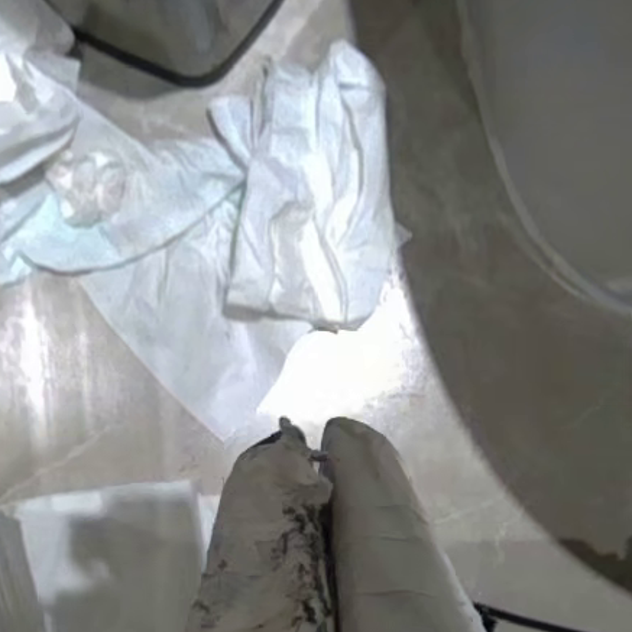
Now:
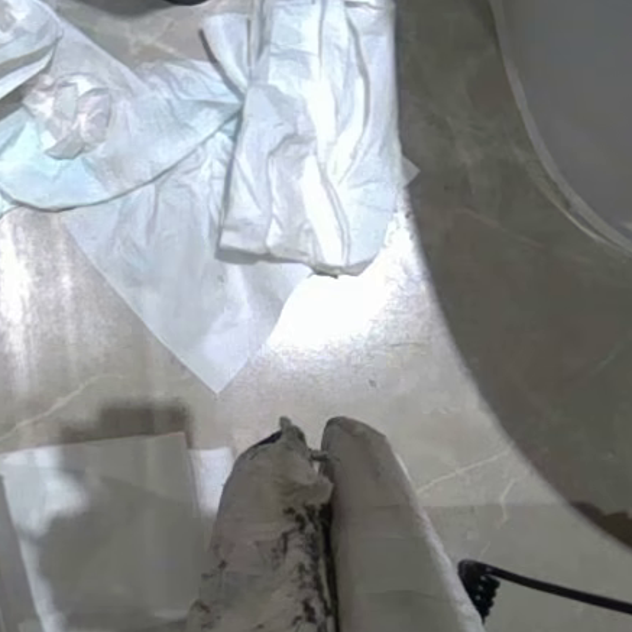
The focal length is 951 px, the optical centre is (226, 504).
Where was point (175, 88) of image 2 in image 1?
[185, 162]
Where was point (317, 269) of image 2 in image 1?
[317, 325]
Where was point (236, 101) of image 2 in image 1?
[240, 174]
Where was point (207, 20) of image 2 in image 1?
[214, 102]
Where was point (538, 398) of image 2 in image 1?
[529, 445]
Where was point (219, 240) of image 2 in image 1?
[225, 299]
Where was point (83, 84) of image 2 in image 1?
[100, 159]
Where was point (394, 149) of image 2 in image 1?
[386, 215]
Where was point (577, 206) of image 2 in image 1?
[559, 265]
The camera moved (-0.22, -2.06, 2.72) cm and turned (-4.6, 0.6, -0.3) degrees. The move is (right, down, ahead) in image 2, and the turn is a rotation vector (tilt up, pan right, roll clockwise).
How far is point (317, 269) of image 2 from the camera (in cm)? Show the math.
In image 1: (317, 325)
Lens distortion: small
Without the rotation = (317, 325) rotated by (4.6, -0.6, 0.3) degrees = (310, 245)
Disparity in y = 245 − 269 = -24 px
Pixels from centre = 245 − 504 = -259 px
Depth = (focal length × move down − pixels from centre × move ahead) / disparity = (951 × (-2.06) − (-259) × 2.72) / (-24) = (-1959.06 − (-704.48)) / (-24) = -1254.58 / (-24) = 52.3 cm
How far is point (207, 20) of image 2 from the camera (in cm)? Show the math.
In image 1: (214, 102)
Lens distortion: small
Without the rotation = (214, 102) rotated by (4.6, -0.6, 0.3) degrees = (206, 8)
Disparity in y = 8 − 20 = -12 px
Pixels from centre = 8 − 504 = -496 px
Depth = (focal length × move down − pixels from centre × move ahead) / disparity = (951 × (-2.06) − (-496) × 2.72) / (-12) = (-1959.06 − (-1349.12)) / (-12) = -609.94 / (-12) = 50.8 cm
